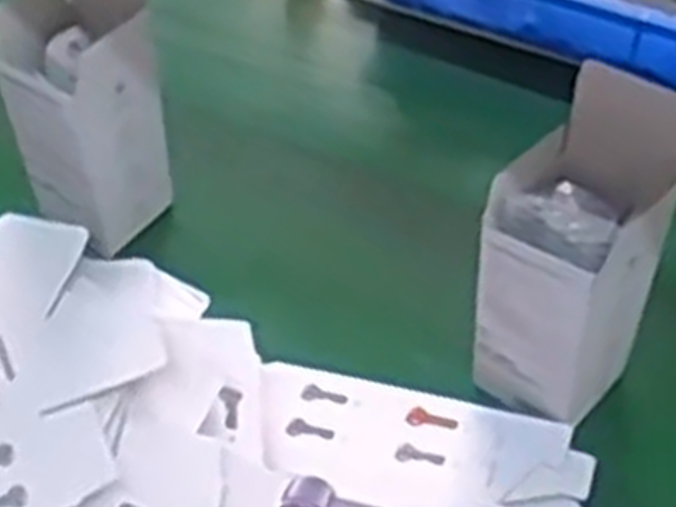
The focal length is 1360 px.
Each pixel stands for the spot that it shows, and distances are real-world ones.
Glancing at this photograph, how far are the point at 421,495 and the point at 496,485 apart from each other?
0.149 ft

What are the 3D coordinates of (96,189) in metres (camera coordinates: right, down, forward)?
(-0.160, -0.042, 0.894)

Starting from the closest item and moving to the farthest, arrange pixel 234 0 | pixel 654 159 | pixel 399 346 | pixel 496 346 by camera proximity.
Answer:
pixel 654 159
pixel 496 346
pixel 399 346
pixel 234 0

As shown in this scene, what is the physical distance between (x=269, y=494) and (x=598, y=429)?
21.8cm

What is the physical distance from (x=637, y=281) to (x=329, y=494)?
22.0 centimetres

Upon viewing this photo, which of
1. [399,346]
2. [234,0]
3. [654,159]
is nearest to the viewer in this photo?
[654,159]

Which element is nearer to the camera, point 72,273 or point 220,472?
point 220,472

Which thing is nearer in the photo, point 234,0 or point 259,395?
point 259,395

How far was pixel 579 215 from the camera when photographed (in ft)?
2.464

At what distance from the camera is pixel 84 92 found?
844 millimetres

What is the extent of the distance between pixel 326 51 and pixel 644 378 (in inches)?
15.26

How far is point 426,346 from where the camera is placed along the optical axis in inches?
37.39

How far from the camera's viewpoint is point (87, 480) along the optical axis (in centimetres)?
77.2

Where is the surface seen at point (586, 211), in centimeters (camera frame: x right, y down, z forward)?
(13.4, -2.3, 75.1)

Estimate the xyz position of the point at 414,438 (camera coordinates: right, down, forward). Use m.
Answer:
(0.047, 0.115, 0.848)

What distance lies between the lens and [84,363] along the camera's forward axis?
0.820m

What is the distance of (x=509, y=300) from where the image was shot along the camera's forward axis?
2.664 ft

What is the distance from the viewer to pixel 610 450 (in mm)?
860

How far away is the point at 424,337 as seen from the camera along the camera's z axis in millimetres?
955

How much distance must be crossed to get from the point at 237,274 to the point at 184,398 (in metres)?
0.173

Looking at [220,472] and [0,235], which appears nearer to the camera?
[220,472]

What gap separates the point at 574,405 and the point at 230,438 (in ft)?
0.722

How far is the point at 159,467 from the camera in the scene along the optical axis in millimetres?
781
